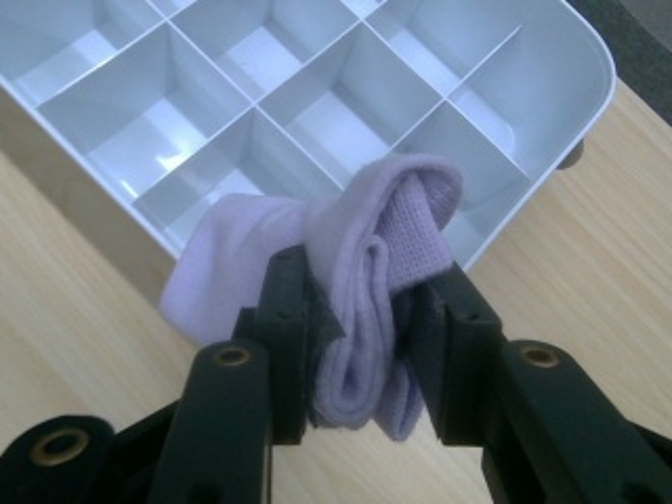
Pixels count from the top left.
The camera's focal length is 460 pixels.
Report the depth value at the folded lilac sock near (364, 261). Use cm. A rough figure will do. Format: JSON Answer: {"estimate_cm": 9}
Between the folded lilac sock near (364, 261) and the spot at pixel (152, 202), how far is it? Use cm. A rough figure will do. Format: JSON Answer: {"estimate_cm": 16}
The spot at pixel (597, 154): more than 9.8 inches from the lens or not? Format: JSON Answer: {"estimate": true}
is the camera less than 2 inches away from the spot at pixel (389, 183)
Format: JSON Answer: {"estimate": false}
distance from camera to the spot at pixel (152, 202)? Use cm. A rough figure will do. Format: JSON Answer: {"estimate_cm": 21}
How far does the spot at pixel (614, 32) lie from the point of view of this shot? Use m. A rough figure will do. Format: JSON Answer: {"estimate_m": 1.29}
